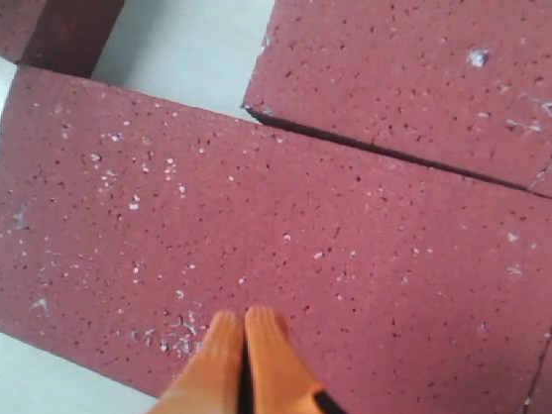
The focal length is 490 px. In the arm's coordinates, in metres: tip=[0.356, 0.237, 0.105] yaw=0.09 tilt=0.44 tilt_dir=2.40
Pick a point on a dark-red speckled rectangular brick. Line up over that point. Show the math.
Dark-red speckled rectangular brick: pixel (137, 213)
Going straight down, the gripper lands at: (299, 295)
Offset right in the image ≈ -0.070 m
Offset up in the image ≈ 0.030 m
Image right, in the arm's axes = (cos(yaw), sin(yaw)) = (cos(0.09), sin(0.09)) = (0.996, 0.090)
Image up, in the arm's axes = (-sin(yaw), cos(yaw)) = (-0.090, 0.996)
Move = offset right × image right + offset up × image up = -0.070 × (0.996, 0.090) + 0.030 × (-0.090, 0.996) = (-0.072, 0.024) m
Target = tip + move = (0.356, 0.237) + (-0.072, 0.024) = (0.284, 0.261) m
Length of the move = √((-0.072)² + 0.024²) = 0.076 m
Already lined up (within 0.02 m)? 0.076 ≥ 0.02, so no
